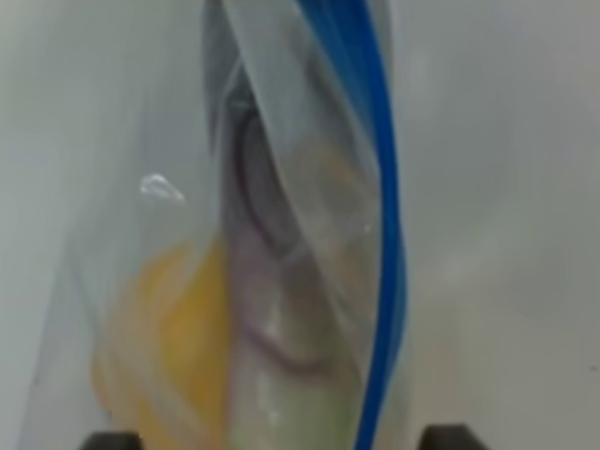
closer: the spot at pixel [523, 88] or the spot at pixel [0, 256] = spot at pixel [523, 88]
distance from camera to the spot at pixel [444, 107] (meters) = 0.296
the spot at pixel [23, 313] z distance from camera (meters) = 0.438
distance from camera to the spot at pixel [423, 328] (meters) = 0.294
distance camera to the spot at pixel [458, 364] (meters) = 0.284
